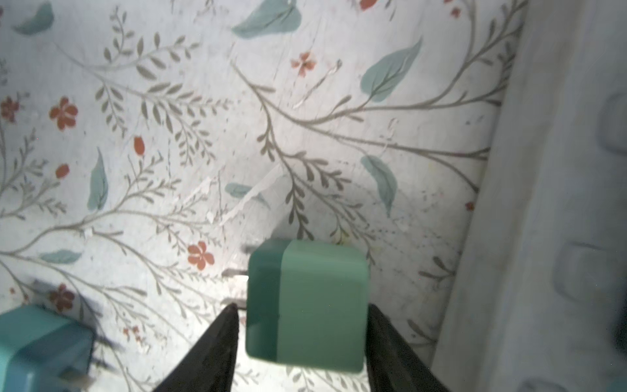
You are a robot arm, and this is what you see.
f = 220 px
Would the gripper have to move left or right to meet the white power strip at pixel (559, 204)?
right

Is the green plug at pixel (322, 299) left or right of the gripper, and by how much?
right: 0.8 cm

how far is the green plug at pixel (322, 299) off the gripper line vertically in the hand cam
up: 2.0 cm

